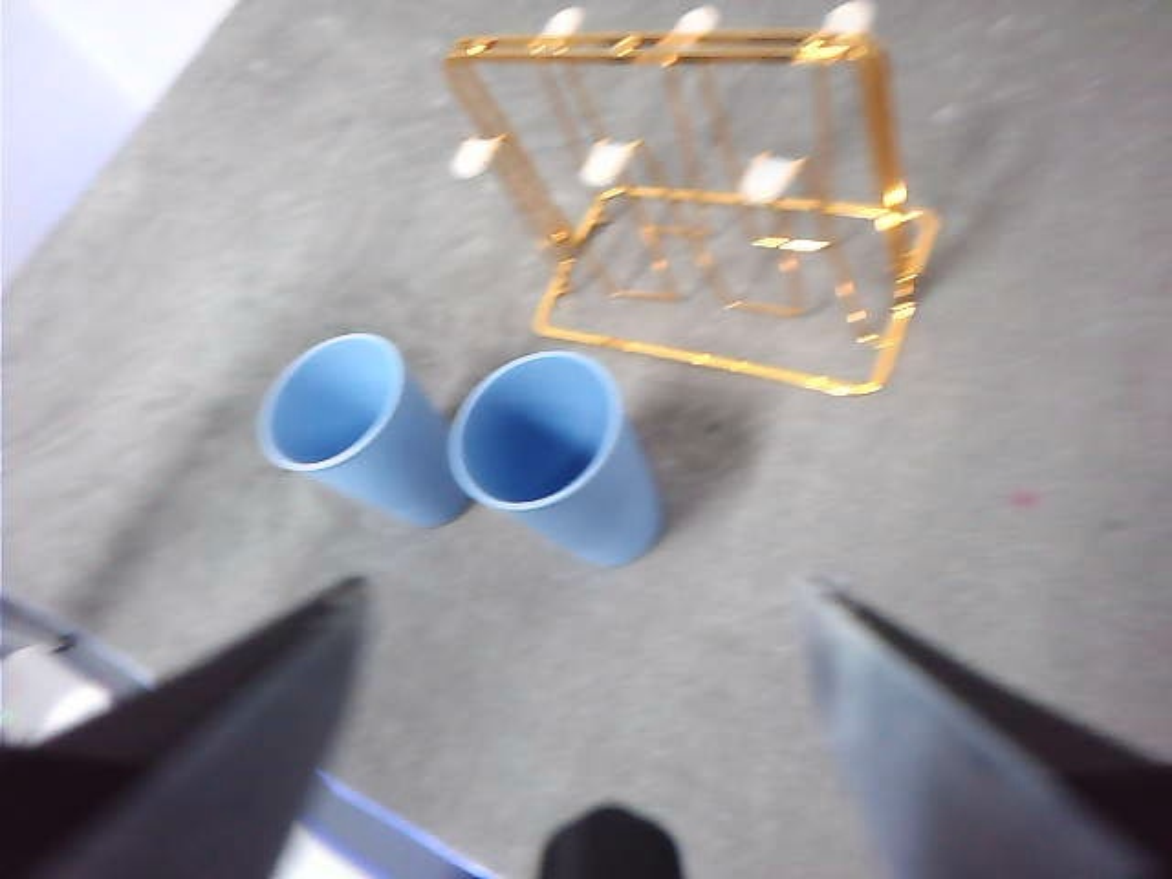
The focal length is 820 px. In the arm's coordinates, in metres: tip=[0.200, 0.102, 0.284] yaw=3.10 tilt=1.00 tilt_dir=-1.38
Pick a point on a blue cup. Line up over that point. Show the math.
Blue cup: at (542, 444)
Spot straight below the gripper: (810, 845)
Offset right in the picture ~ -0.109 m
Offset up in the picture ~ 0.190 m
Picture right, in the arm's axes = (cos(yaw), sin(yaw)) = (cos(3.10), sin(3.10)) = (-0.999, 0.042)
Picture up, in the arm's axes = (-sin(yaw), cos(yaw)) = (-0.042, -0.999)
Move = offset right * picture right + offset up * picture up = -0.109 * (-0.999, 0.042) + 0.190 * (-0.042, -0.999) = (0.101, -0.194) m
Goal = tip + move = (0.200, 0.102) + (0.101, -0.194) = (0.301, -0.092) m
Length of the move = sqrt(0.101**2 + (-0.194)**2) = 0.219 m
Lined up already (within 0.02 m)? 0.219 >= 0.02, so no
